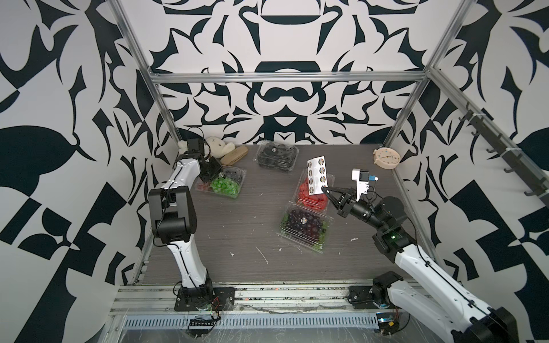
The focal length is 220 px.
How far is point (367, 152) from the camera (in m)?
1.196
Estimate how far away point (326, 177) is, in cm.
68.6
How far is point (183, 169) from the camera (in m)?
0.635
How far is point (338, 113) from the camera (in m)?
1.124
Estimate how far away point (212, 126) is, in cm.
117.4
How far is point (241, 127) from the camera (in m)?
1.175
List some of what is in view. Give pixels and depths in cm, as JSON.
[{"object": "beige alarm clock", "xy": [384, 157], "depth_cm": 114.0}, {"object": "purple grape clamshell box", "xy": [310, 229], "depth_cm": 84.2}, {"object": "empty stacked clamshell boxes", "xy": [271, 152], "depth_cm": 109.0}]
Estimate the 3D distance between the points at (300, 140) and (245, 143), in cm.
31.7
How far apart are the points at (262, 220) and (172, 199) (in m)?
0.467
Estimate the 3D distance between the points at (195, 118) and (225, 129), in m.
0.163
